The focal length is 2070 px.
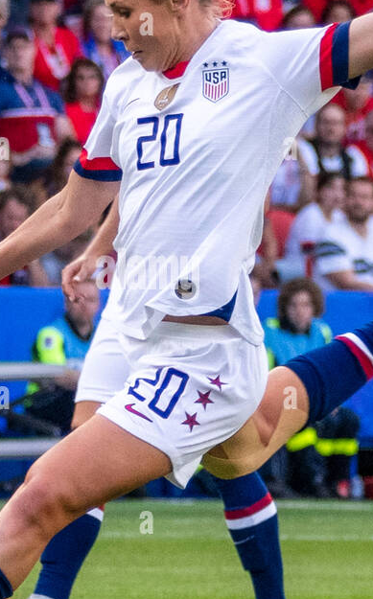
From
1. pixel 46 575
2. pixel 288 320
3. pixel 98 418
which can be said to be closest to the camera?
pixel 98 418

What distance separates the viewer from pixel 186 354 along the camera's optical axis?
226 inches

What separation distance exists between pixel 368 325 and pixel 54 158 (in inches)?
354

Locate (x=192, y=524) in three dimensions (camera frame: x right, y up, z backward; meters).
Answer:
(0.04, -1.47, -13.57)

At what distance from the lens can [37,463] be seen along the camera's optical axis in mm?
5556

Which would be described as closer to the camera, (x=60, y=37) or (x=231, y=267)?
(x=231, y=267)

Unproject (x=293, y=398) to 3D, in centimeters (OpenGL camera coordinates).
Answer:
(33, -30, -639)

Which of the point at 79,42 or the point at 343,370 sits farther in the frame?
the point at 79,42

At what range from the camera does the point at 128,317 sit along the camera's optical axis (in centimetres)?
587

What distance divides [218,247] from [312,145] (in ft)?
37.9

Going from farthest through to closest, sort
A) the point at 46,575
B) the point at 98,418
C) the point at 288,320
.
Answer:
the point at 288,320 → the point at 46,575 → the point at 98,418

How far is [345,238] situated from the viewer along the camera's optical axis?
53.6 feet

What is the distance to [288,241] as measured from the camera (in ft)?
53.6

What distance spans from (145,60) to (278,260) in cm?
1052

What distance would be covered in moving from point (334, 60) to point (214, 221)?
547 millimetres

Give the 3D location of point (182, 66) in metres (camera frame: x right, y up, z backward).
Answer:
(-0.01, 0.65, -5.84)

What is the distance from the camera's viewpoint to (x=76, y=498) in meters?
5.43

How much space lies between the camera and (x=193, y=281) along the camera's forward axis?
5705mm

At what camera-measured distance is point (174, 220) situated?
5745 millimetres

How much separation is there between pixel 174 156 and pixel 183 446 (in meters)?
0.81

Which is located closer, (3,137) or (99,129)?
(99,129)

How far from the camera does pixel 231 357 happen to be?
227 inches

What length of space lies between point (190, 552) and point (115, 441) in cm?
656
